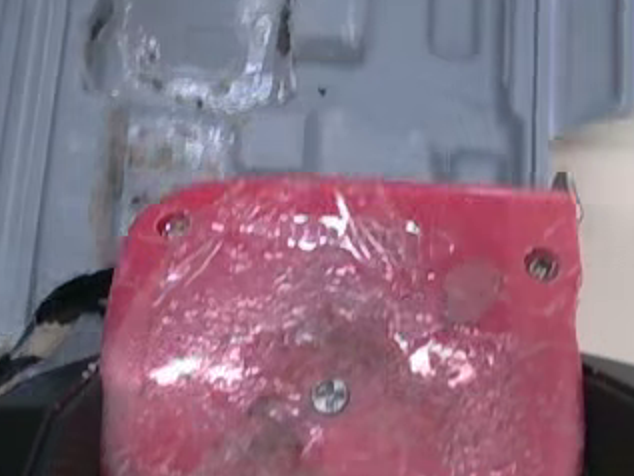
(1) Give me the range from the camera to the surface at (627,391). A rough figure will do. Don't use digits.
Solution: Nine centimetres.
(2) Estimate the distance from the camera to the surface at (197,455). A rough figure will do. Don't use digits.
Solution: Nine centimetres.
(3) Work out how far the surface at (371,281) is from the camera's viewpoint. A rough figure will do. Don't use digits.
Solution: Ten centimetres.
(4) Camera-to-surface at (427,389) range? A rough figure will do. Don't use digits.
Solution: Nine centimetres.
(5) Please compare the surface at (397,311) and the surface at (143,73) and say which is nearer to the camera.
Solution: The surface at (397,311).
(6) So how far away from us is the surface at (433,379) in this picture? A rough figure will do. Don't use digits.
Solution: Nine centimetres.
